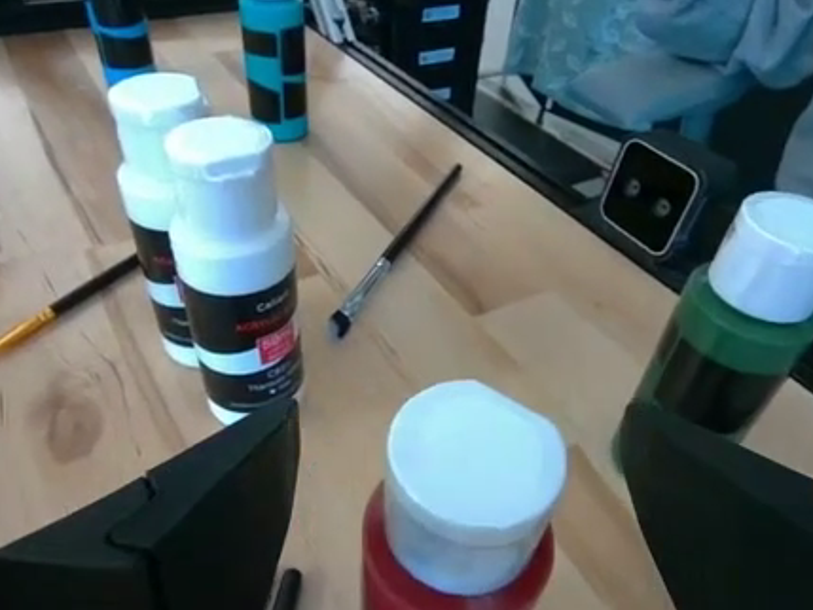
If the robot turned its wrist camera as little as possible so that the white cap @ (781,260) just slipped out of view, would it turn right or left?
left

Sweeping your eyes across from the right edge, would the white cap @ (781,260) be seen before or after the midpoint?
before

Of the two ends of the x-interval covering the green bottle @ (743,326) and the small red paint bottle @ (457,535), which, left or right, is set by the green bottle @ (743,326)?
right

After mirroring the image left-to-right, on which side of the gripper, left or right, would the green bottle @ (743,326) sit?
left

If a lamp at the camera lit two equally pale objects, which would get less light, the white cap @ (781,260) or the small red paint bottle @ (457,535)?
the white cap

